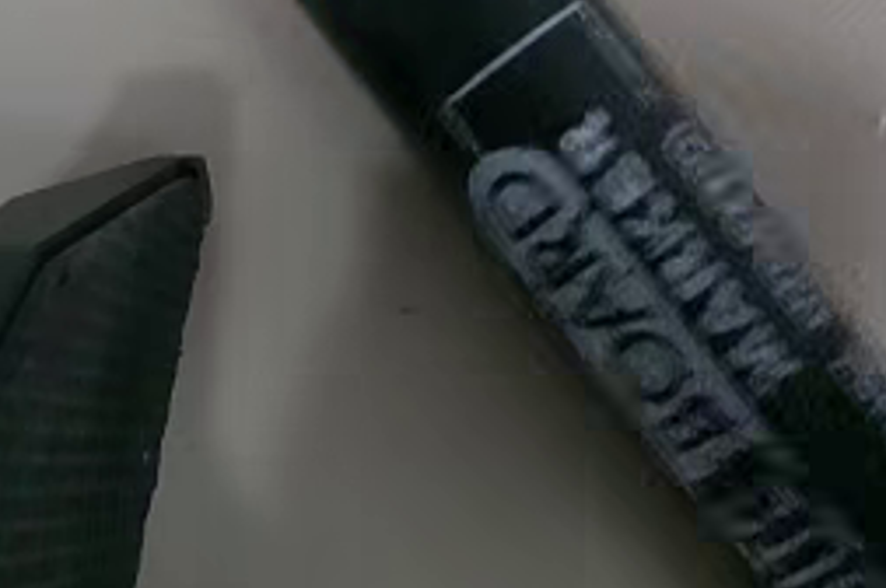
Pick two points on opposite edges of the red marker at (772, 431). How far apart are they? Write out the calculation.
Physical size ≈ 1.7 cm
Edges: (686, 499), (874, 353)
Size in pixels = √((874 − 686)² + (499 − 353)²) = 238 px
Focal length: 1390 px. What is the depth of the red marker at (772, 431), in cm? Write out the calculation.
Distance from the camera = focal length × physical size ÷ size in pixels = 1390 × 1.7 ÷ 238 = 9.9 cm
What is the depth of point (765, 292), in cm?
9.7
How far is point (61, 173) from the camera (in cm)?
10.5
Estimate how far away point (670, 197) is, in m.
0.098
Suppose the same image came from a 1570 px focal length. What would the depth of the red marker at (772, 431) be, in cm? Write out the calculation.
Distance from the camera = focal length × physical size ÷ size in pixels = 1570 × 1.7 ÷ 238 = 11.2 cm
